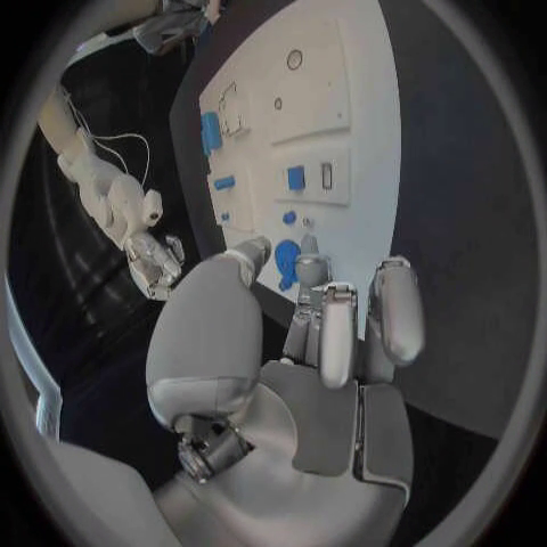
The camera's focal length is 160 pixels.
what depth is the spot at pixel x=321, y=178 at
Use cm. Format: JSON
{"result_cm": 16.3}

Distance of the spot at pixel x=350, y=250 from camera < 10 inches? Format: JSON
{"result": true}

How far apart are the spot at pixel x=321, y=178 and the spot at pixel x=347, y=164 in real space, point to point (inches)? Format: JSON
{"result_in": 1.3}

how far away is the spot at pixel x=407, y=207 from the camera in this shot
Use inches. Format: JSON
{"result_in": 4.5}

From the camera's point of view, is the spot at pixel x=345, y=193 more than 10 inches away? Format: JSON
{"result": false}

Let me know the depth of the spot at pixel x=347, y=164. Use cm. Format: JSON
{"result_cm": 13.8}

